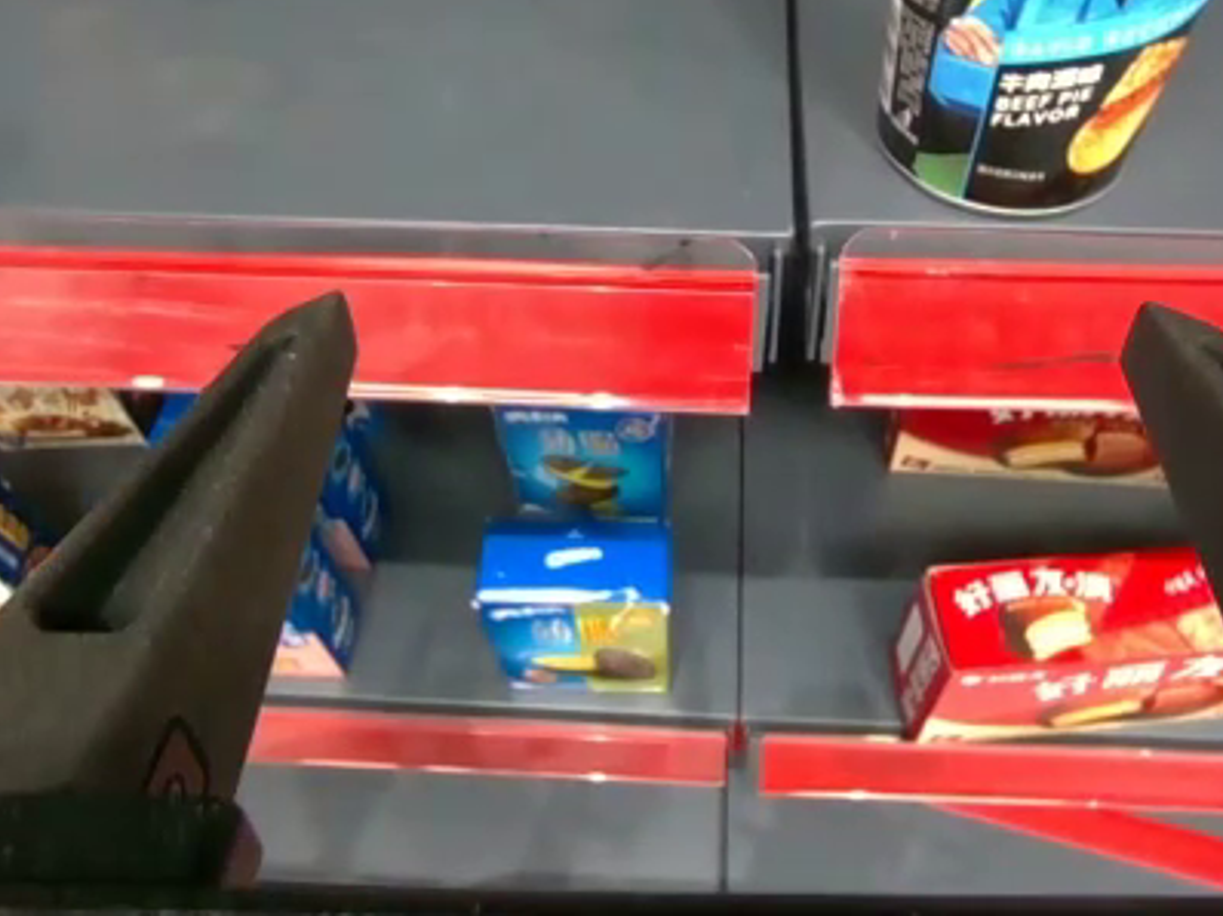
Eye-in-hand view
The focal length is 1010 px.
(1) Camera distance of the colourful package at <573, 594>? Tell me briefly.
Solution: The colourful package at <573, 594> has a depth from the camera of 507 mm.
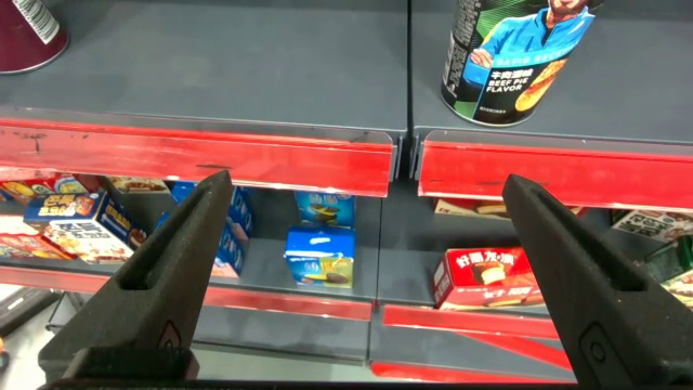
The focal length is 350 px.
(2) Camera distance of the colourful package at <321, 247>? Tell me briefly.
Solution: The colourful package at <321, 247> has a depth from the camera of 506 mm.
